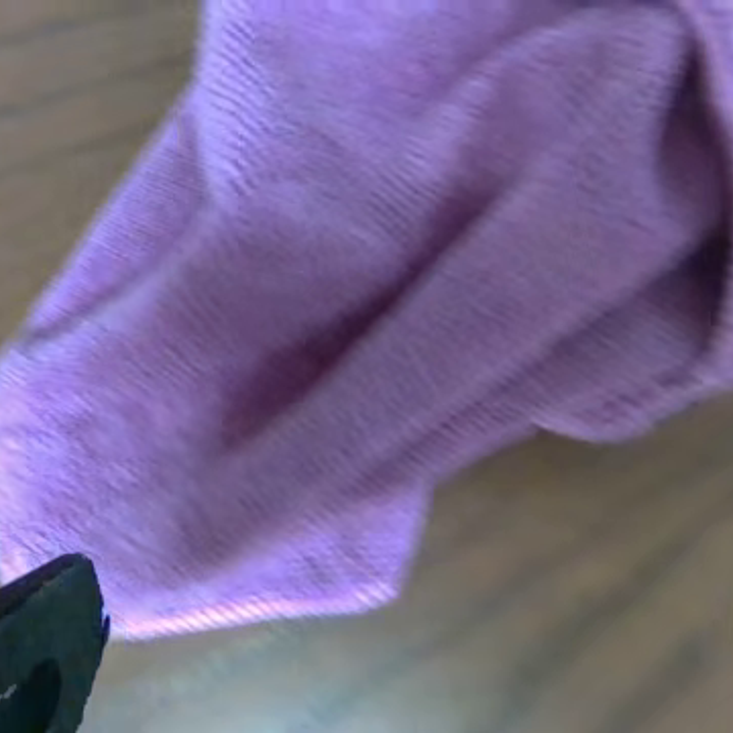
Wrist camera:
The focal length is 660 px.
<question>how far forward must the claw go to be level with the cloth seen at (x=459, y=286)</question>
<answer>3.8 cm</answer>
